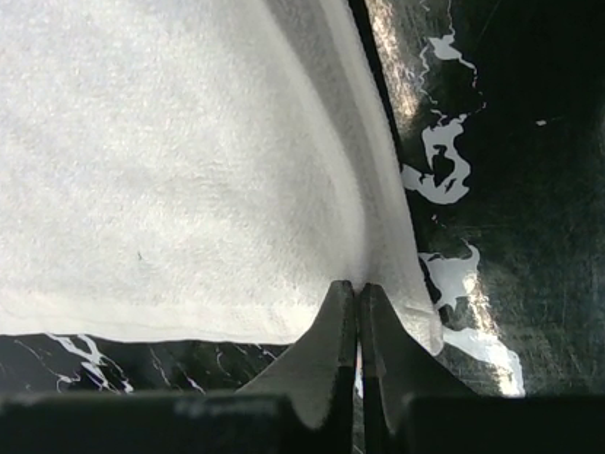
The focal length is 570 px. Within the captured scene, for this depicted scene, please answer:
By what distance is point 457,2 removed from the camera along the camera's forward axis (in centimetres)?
10.0

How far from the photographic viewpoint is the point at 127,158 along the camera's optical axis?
0.515ft

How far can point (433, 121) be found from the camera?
4.63 inches

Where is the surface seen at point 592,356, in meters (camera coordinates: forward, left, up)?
(0.142, -0.076, -0.034)

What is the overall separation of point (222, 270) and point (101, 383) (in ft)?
0.41

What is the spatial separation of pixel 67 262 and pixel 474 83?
5.84 inches

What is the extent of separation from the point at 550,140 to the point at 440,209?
1.20 inches

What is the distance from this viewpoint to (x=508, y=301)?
141 millimetres

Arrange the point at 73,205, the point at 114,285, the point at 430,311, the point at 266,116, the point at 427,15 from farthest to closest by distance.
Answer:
1. the point at 114,285
2. the point at 73,205
3. the point at 430,311
4. the point at 266,116
5. the point at 427,15

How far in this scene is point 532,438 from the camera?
32 millimetres

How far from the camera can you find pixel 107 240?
0.599 ft

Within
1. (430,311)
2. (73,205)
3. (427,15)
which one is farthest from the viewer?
(73,205)

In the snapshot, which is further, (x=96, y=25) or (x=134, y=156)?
(x=134, y=156)

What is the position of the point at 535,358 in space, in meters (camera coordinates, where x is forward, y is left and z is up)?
(0.150, -0.064, -0.036)

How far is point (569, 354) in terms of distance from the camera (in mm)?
145

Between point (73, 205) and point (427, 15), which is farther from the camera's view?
point (73, 205)

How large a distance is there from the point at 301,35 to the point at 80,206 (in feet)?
0.31

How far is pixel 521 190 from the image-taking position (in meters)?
0.12

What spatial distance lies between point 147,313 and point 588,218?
0.15m

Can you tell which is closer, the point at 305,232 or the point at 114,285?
the point at 305,232

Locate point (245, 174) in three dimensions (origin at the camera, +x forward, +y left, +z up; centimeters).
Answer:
(14.3, 1.4, 1.3)

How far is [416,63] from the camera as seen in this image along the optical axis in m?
0.11

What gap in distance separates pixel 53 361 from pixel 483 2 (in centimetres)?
24.4
